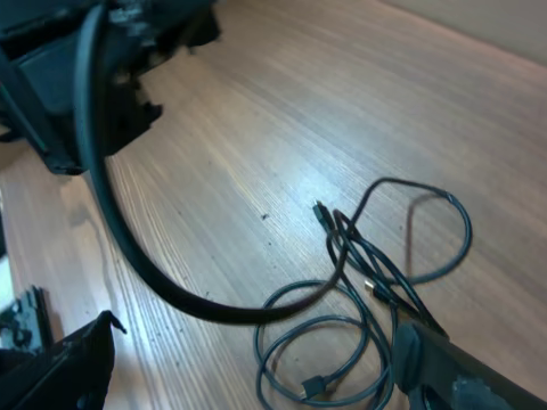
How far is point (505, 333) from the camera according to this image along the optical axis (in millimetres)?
343

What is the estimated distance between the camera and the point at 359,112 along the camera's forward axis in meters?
0.521

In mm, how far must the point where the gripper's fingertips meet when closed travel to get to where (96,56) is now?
89

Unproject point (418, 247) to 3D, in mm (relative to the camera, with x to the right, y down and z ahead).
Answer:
(157, 46, 406)

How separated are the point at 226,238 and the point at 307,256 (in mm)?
119

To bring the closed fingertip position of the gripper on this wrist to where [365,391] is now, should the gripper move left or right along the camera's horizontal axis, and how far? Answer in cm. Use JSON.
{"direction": "right", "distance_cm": 9.2}

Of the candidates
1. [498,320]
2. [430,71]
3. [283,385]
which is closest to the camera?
[498,320]

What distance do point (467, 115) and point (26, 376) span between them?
1.655 ft

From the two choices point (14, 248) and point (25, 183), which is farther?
point (25, 183)

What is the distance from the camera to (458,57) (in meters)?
0.502

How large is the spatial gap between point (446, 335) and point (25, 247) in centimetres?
68.9

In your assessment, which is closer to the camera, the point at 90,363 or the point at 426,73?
the point at 90,363

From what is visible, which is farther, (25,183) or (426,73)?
(25,183)

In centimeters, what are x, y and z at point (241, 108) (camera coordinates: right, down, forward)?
(-5.5, -16.1, 61.4)

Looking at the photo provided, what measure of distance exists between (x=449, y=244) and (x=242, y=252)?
9.61 inches

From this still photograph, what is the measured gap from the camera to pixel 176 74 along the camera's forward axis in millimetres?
735

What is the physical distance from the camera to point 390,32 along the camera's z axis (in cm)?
57.0

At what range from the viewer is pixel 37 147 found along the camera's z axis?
14.4cm

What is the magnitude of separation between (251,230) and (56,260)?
0.362 m

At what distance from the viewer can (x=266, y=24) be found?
699 mm

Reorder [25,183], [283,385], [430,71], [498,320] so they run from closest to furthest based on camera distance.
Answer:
[498,320] → [283,385] → [430,71] → [25,183]

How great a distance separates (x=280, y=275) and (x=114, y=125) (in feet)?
1.033

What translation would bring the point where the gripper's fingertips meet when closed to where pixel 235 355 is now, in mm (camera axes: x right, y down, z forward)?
(-40, 138, 327)

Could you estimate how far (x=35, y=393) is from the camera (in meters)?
0.061

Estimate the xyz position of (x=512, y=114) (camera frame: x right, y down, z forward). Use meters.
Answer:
(0.278, -0.106, 0.437)

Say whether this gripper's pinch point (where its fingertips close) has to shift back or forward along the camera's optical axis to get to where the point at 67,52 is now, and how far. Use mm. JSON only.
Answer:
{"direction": "forward", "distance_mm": 24}

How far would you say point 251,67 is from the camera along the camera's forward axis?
2.151ft
